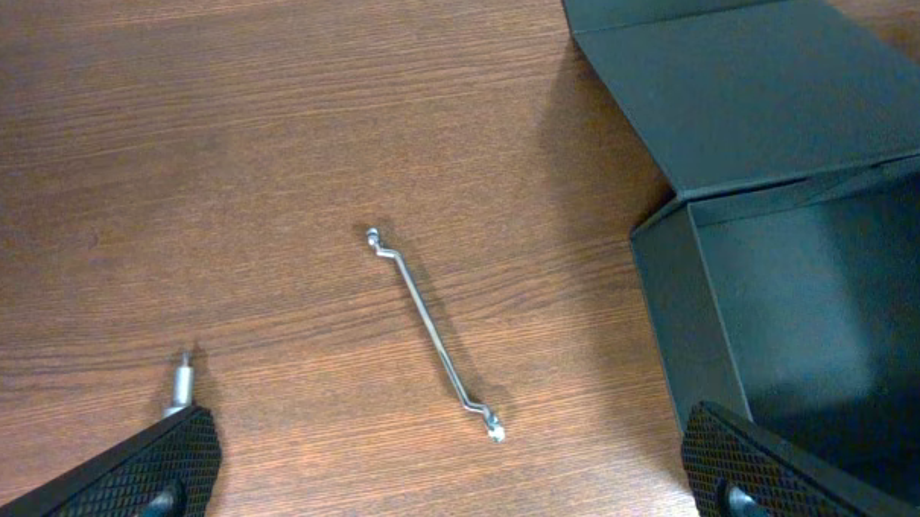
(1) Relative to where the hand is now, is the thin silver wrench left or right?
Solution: right
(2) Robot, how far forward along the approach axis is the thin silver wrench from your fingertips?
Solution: 17cm
